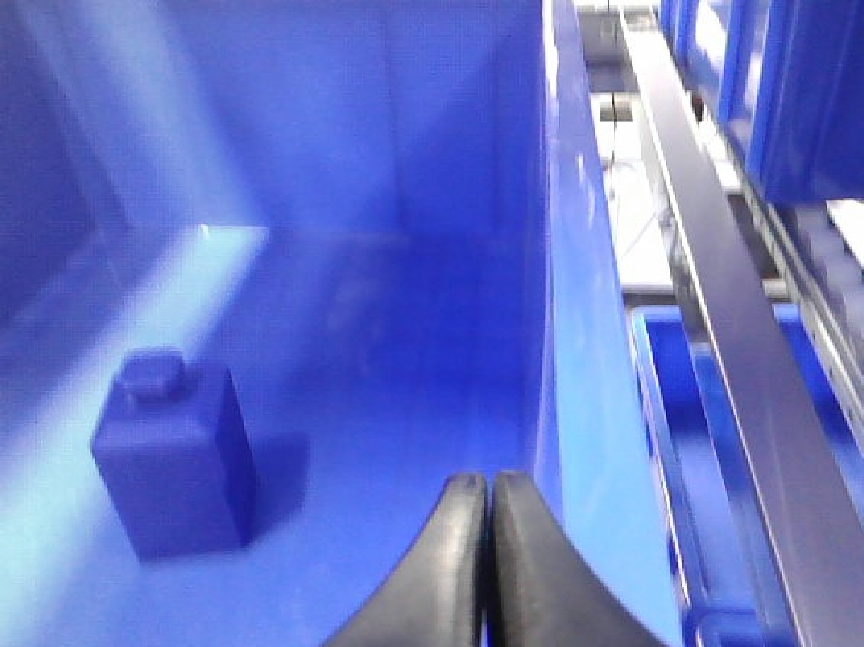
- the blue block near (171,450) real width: 57mm
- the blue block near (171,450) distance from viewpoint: 285mm
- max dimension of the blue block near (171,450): 88mm
